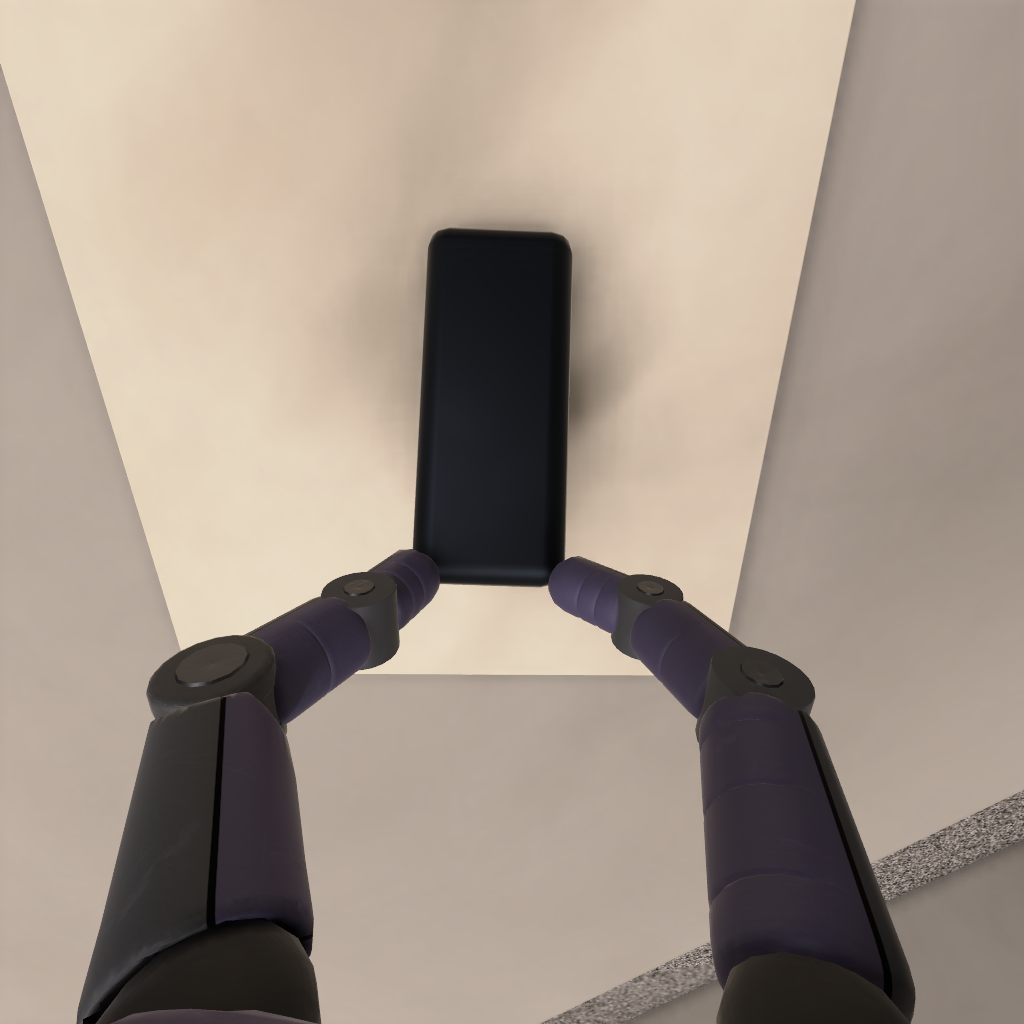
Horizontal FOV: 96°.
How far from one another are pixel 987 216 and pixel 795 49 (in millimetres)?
101

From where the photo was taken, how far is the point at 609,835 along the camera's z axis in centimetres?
29.9

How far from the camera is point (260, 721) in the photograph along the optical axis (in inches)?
2.83

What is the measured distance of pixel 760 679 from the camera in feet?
0.273

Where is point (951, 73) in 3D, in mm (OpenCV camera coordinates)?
(155, -154, 160)

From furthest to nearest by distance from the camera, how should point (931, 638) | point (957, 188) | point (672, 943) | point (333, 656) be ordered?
point (672, 943), point (931, 638), point (957, 188), point (333, 656)

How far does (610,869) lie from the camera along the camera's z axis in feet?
1.020

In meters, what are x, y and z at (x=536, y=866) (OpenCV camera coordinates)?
(0.017, 0.242, 0.310)

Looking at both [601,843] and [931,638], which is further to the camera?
[601,843]

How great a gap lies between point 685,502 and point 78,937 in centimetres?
53.4

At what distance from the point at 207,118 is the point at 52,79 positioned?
5.1 cm

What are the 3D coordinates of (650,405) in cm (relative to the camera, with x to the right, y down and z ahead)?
(5.8, -4.4, 18.9)

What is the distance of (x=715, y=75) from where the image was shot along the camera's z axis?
151 millimetres

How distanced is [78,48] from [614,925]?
53.6 centimetres

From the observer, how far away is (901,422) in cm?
20.3

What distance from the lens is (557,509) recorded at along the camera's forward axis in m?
0.144

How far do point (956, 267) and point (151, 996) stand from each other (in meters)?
0.289

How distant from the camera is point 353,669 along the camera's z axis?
0.100 meters

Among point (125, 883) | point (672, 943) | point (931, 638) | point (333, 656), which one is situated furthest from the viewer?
point (672, 943)

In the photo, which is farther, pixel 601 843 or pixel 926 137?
pixel 601 843

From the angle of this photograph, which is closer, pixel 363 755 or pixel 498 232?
pixel 498 232

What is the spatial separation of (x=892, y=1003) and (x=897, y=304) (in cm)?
22.9

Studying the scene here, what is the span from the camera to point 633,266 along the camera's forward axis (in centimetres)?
17.1
